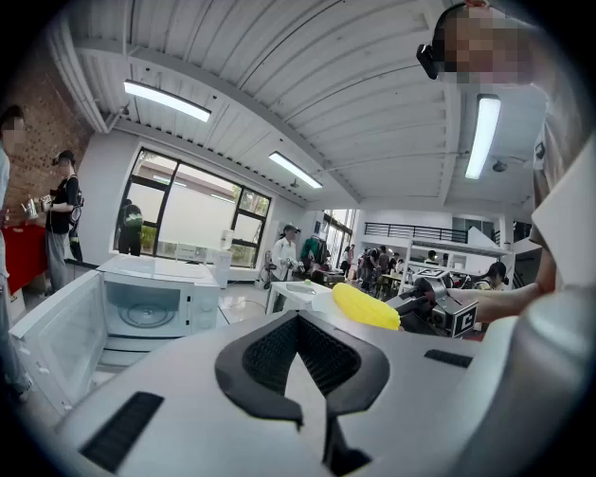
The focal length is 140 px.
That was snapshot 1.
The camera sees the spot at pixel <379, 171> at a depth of 2.27 meters.
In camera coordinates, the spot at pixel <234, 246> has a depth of 3.72 meters.
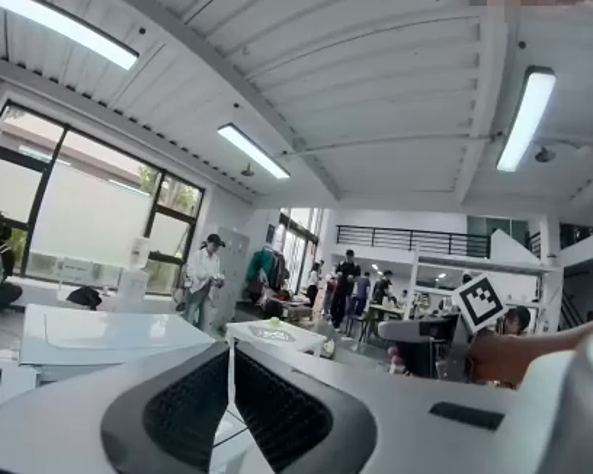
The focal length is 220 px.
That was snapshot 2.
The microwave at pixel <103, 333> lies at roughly 0.32 meters from the camera.
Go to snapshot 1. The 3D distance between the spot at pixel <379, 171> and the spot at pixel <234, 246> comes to 3.79 meters.
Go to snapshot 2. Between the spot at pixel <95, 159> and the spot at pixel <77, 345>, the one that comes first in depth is the spot at pixel <77, 345>.
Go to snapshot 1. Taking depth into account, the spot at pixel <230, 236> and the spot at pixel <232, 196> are 1.21 meters apart.
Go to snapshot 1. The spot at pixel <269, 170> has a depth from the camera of 3.17 meters.
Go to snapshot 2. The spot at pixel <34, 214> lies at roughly 1.48 meters from the camera.
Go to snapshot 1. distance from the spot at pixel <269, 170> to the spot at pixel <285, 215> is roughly 1.54 meters
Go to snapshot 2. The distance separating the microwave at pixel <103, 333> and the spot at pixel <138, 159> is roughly 3.53 meters.
